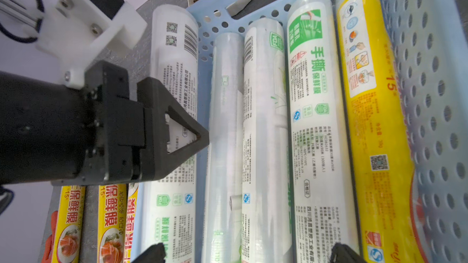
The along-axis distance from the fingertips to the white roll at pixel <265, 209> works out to 6 cm.
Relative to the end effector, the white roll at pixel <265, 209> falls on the right.
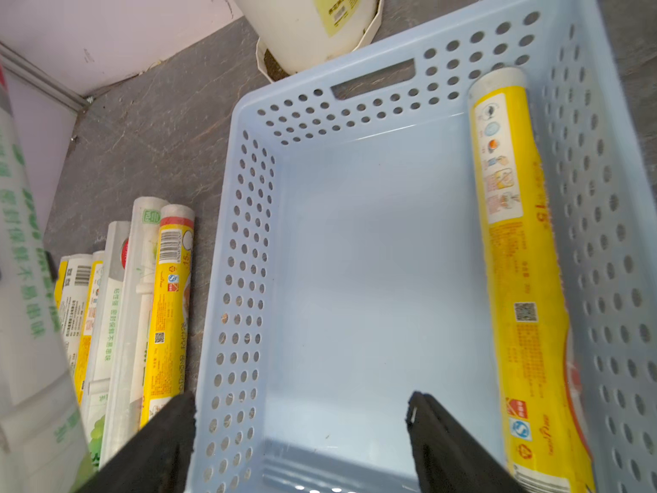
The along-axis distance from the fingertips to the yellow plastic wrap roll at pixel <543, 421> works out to 4 cm.
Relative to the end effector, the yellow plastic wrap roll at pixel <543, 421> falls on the right.
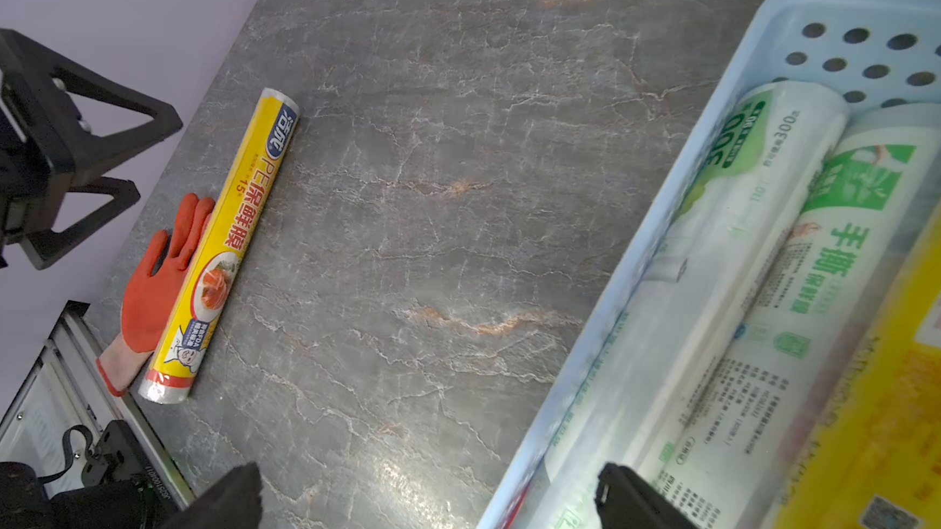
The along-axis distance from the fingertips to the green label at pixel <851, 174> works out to 11 cm.
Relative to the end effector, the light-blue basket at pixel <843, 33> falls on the right.
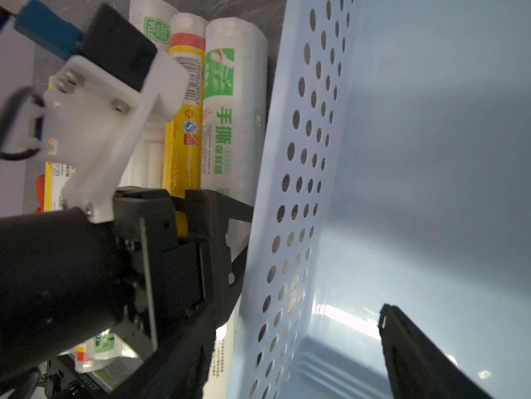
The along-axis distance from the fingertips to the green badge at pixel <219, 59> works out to 13 cm.
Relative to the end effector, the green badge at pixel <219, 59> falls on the left.
